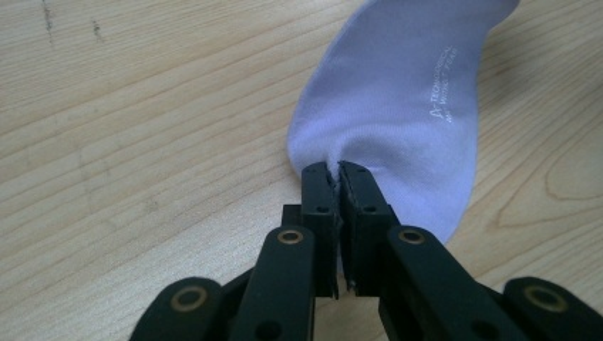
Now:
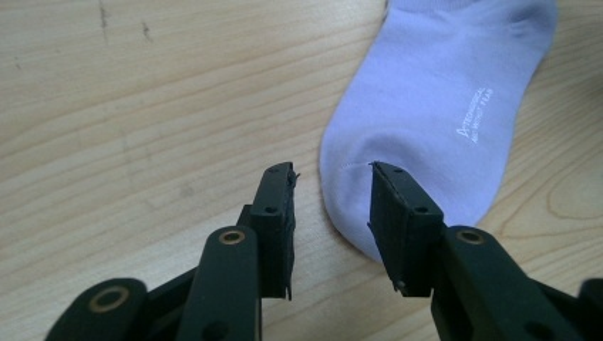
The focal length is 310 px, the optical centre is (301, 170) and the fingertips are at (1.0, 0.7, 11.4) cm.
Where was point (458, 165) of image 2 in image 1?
[439, 155]
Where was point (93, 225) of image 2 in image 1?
[49, 252]
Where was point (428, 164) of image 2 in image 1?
[409, 160]
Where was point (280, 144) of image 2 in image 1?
[251, 144]
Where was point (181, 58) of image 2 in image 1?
[137, 58]
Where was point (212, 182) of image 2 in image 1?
[179, 193]
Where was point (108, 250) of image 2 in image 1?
[68, 280]
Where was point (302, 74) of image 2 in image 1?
[271, 64]
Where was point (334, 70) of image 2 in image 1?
[307, 56]
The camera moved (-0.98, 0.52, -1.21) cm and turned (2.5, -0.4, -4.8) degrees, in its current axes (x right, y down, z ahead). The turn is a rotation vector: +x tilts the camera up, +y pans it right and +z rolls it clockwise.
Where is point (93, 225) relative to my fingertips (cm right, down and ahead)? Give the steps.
In image 1: (49, 252)
Lens distortion: small
Corrected for the turn = (49, 252) rotated by (-2.5, 0.4, 4.8) degrees = (43, 245)
Parallax in x = 43 - 93 = -50 px
Pixels from centre = 43 - 301 = -258 px
Depth = (focal length * move right - pixels from centre * move ahead) / parallax = (310 * (-0.98) - (-258) * (-1.21)) / (-50) = (-303.8 - 312.18) / (-50) = -615.98 / (-50) = 12.3 cm
Right of the camera = (x - centre x) * depth / focal length = (93 - 301) * 12.3 / 310 = -8.3 cm
Down from the camera = (y - centre y) * depth / focal length = (225 - 170) * 12.3 / 310 = 2.2 cm
From the fingertips = (right, down, depth) - fingertips = (-8.3, 2.2, 12.3) - (1.0, 0.7, 11.4) = (-9.3, 1.5, 0.9) cm
Between the fingers? no
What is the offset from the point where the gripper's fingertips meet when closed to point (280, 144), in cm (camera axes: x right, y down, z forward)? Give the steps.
In image 1: (251, 144)
Lens distortion: small
Corrected for the turn = (251, 144) rotated by (-2.5, 0.4, 4.8) degrees = (255, 154)
Parallax in x = 255 - 280 = -25 px
Pixels from centre = 255 - 301 = -46 px
Depth = (focal length * move right - pixels from centre * move ahead) / parallax = (310 * (-0.98) - (-46) * (-1.21)) / (-25) = (-303.8 - 55.66) / (-25) = -359.46 / (-25) = 14.4 cm
Right of the camera = (x - centre x) * depth / focal length = (280 - 301) * 14.4 / 310 = -1.0 cm
Down from the camera = (y - centre y) * depth / focal length = (144 - 170) * 14.4 / 310 = -1.2 cm
From the fingertips = (right, down, depth) - fingertips = (-1.0, -1.2, 14.4) - (1.0, 0.7, 11.4) = (-2.0, -1.9, 3.0) cm
Between the fingers? no
